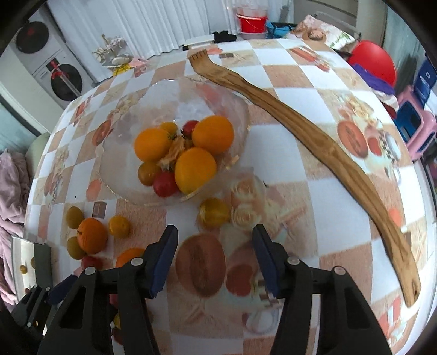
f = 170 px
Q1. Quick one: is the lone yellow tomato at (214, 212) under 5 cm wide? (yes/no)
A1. Yes

